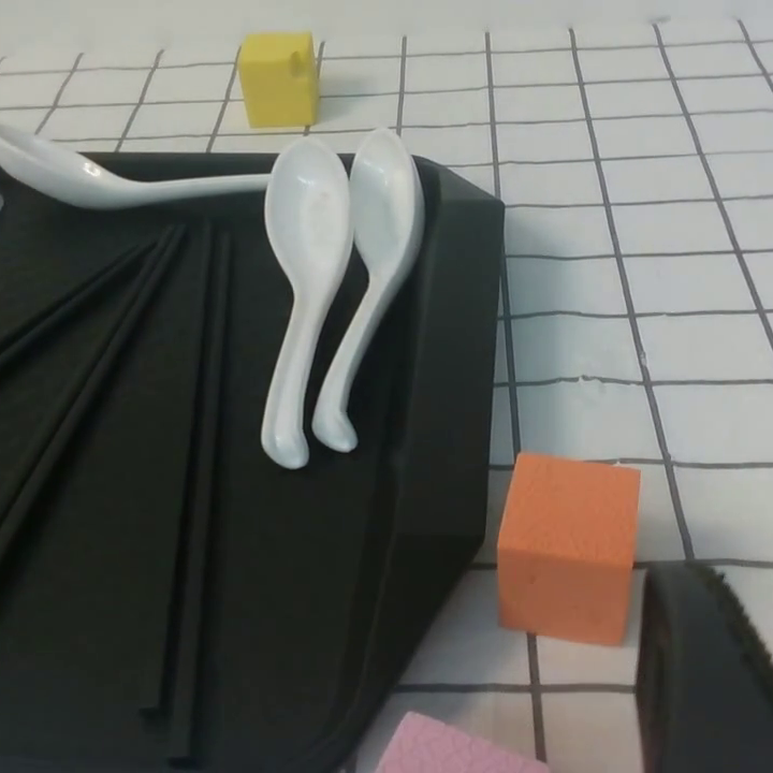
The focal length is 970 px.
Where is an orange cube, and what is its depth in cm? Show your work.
Location: (566, 547)
Edge pixels: (556, 638), (575, 460)
Size in pixels = sqrt((575 - 556)**2 + (638 - 460)**2) = 179 px
Physical size ~ 5.4 cm
Depth = focal length * physical size / size in pixels = 970 * 5.4 / 179 = 29.3 cm
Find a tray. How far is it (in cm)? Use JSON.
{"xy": [432, 354], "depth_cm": 35.5}
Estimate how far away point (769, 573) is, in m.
0.313
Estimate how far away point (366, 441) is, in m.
0.362
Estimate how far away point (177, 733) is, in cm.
27.7
